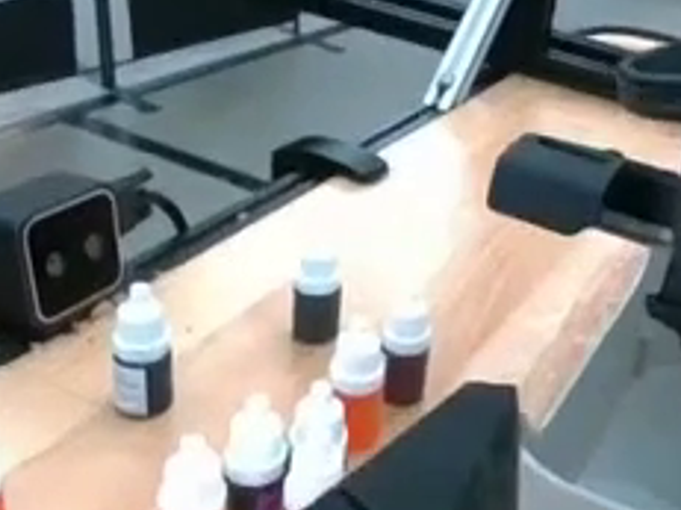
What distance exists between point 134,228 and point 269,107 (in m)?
2.36

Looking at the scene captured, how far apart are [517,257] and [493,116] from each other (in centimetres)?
18.7

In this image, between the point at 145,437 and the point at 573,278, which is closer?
the point at 145,437

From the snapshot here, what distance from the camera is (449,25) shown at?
751 mm

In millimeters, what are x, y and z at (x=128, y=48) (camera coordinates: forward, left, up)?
(2825, 558, 568)

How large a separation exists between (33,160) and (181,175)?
324 millimetres

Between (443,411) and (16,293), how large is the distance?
310mm

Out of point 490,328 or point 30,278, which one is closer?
point 30,278

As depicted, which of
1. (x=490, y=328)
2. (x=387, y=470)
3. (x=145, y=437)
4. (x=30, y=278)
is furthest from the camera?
(x=490, y=328)

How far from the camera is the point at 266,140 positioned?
2.58 metres

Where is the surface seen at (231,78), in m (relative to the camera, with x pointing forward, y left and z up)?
(2.955, 0.300, 0.520)

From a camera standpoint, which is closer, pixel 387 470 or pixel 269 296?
pixel 387 470

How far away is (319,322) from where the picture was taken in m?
0.39

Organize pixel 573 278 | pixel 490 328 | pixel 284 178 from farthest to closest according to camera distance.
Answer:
pixel 284 178
pixel 573 278
pixel 490 328

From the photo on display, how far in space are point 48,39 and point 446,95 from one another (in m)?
2.15

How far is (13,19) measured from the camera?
8.189 feet

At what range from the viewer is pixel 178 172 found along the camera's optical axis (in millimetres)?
2387

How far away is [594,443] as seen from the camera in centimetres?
33.9

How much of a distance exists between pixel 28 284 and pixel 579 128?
0.38 m

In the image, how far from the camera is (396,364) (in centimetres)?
35.7

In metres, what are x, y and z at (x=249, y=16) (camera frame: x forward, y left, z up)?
(3.195, 0.272, 0.762)

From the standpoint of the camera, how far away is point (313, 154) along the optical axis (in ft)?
1.78

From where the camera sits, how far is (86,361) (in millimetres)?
384
